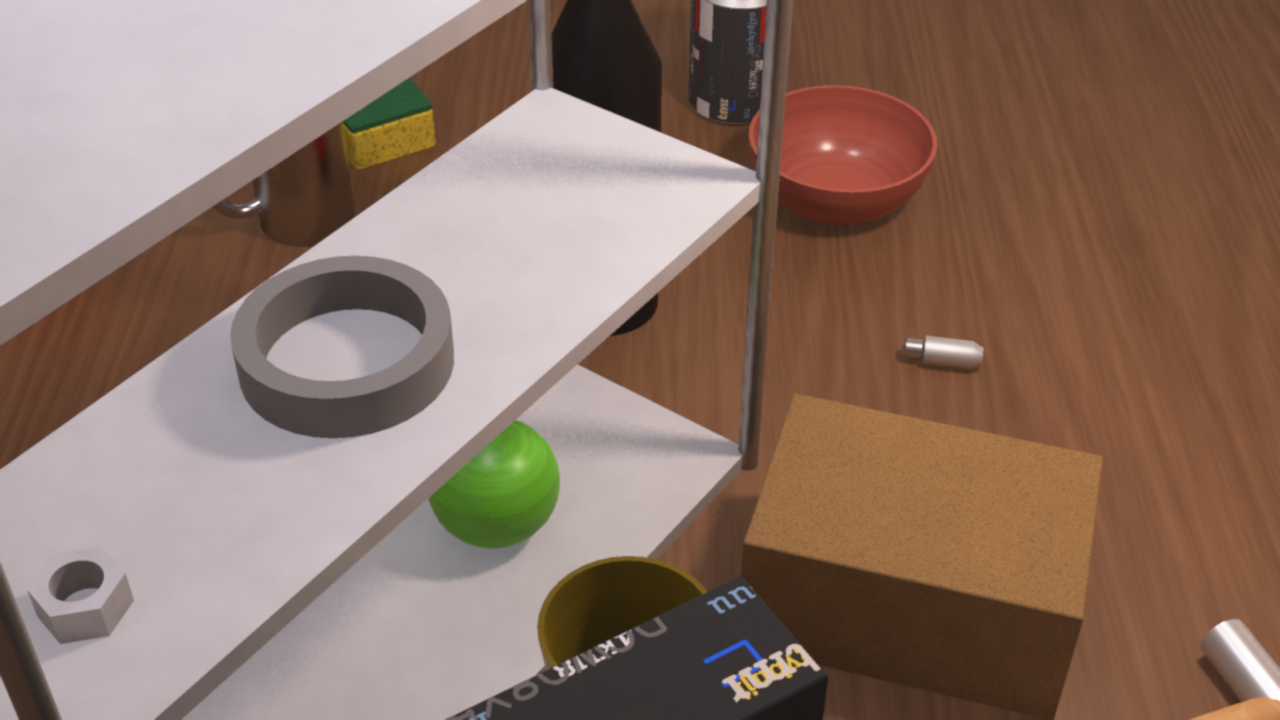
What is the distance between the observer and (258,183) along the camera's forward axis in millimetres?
1139

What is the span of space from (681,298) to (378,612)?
0.333 m

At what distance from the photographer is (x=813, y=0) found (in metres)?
1.422

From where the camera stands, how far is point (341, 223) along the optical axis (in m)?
1.168

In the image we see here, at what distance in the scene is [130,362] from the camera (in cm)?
107.2

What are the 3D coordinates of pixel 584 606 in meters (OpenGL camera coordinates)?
(-0.028, -0.122, -0.811)

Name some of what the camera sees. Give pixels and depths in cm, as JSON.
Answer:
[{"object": "box", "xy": [926, 552], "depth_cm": 84.0}]

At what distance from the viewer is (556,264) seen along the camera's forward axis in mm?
806

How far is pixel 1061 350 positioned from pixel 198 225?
2.009 ft

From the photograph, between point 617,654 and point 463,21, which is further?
point 463,21

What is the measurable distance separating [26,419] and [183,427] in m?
0.363

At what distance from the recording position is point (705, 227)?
32.63 inches

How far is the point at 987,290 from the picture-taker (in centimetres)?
113.1

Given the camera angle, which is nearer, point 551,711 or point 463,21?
point 551,711

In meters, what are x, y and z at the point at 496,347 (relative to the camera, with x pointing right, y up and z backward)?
(-0.067, 0.006, -0.760)

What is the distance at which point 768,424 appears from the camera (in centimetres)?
103.2

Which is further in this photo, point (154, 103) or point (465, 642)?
point (465, 642)

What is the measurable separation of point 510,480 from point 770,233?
195 mm
